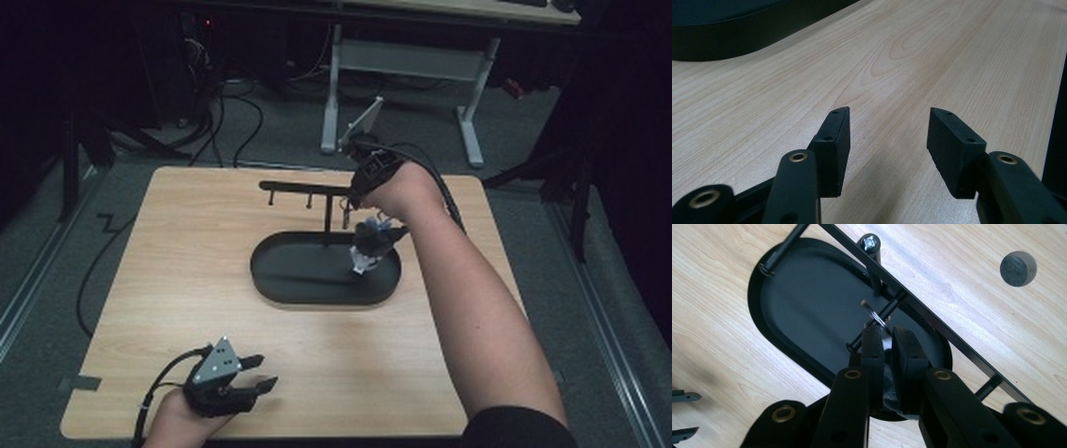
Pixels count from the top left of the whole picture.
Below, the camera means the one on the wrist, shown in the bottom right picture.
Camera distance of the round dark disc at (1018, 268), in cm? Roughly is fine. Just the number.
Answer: 28
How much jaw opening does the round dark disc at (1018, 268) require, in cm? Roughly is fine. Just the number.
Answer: 5
